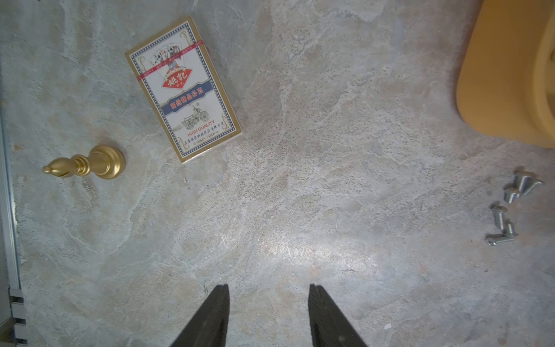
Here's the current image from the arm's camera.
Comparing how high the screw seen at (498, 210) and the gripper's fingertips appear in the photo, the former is higher.
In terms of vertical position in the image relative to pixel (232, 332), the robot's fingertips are further up.
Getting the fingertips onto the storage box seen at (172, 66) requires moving 76 millimeters left, 93 millimeters up and 105 millimeters forward.
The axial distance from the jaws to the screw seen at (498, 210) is 92 millimeters.
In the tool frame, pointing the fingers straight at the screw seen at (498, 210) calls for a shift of 218 millimeters right and 21 millimeters down.
